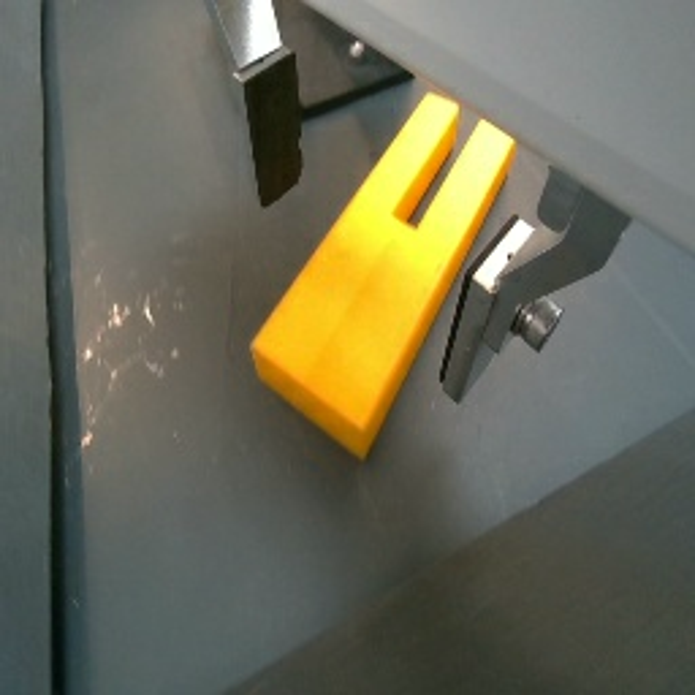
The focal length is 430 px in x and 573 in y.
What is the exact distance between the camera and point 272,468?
16.3 cm

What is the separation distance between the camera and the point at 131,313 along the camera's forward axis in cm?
20.0

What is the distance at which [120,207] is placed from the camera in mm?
233

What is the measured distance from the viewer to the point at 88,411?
178mm

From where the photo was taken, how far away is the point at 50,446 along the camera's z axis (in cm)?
16.0

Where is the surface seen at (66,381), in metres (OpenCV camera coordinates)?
(-0.120, 0.011, 0.185)

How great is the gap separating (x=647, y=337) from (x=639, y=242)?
4.5 centimetres

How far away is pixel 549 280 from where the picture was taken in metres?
0.099

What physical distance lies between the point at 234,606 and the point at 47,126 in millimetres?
265

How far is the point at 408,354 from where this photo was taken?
6.54 inches

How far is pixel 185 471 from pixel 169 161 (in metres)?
0.151

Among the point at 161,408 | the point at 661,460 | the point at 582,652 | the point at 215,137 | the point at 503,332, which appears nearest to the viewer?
the point at 582,652

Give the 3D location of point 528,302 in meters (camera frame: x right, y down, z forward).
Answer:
(0.048, -0.008, 0.107)

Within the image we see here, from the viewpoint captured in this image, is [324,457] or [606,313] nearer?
[324,457]

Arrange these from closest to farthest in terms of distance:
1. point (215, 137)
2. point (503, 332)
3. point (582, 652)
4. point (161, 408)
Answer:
1. point (582, 652)
2. point (503, 332)
3. point (161, 408)
4. point (215, 137)

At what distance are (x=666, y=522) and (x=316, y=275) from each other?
13.1 cm

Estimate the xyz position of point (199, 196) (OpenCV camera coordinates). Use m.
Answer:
(-0.077, -0.063, 0.234)

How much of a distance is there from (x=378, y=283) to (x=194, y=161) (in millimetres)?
140

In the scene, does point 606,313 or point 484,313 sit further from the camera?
point 606,313

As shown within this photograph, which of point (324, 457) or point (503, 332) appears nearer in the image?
point (503, 332)

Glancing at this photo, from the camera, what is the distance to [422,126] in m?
0.220

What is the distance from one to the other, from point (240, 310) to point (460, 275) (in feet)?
0.342

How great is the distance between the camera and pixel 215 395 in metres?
0.179
